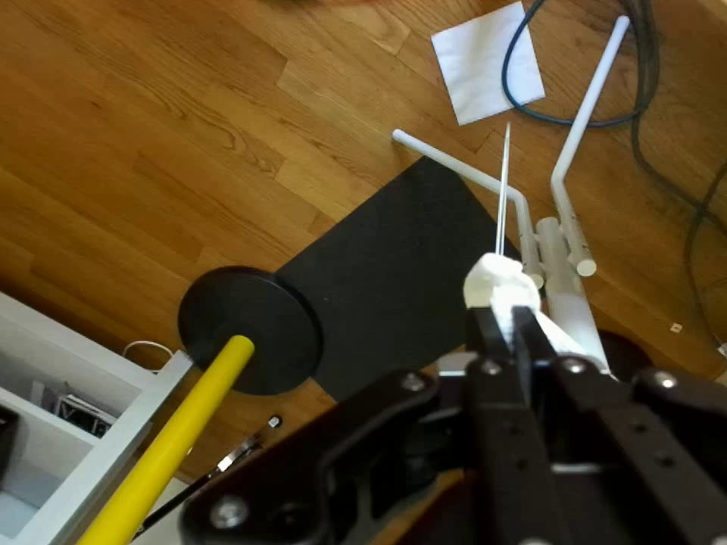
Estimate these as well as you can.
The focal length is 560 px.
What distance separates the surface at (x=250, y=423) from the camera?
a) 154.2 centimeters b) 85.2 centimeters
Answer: a) 154.2 centimeters
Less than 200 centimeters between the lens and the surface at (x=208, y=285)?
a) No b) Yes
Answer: b) Yes
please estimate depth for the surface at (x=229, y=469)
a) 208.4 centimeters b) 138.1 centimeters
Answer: b) 138.1 centimeters
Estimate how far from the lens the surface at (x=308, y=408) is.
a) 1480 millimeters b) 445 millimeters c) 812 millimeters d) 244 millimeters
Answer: a) 1480 millimeters
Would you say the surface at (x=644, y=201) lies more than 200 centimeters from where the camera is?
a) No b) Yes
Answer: a) No
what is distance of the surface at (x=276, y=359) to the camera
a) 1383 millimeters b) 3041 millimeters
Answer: a) 1383 millimeters
